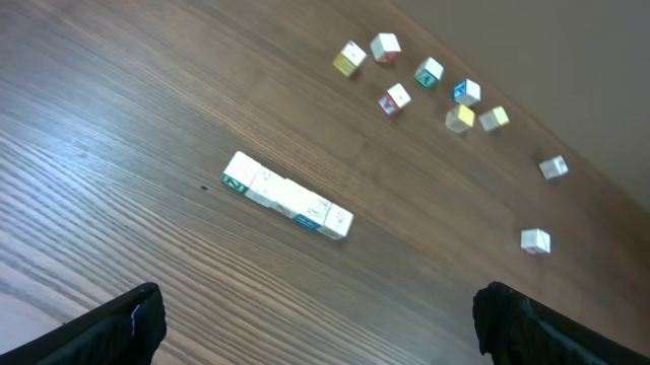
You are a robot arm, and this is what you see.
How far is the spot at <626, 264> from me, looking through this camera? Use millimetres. Approximately 652 mm.
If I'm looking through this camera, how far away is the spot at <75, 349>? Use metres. About 0.063 m from the camera.
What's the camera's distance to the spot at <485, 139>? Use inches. Somewhere near 22.6 in.
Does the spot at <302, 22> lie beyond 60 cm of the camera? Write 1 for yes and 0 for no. 0
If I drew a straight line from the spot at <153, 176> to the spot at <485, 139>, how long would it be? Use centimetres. Somewhere around 51.9 cm.
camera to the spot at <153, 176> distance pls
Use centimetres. The camera is 33.4 cm from the spot at <153, 176>.
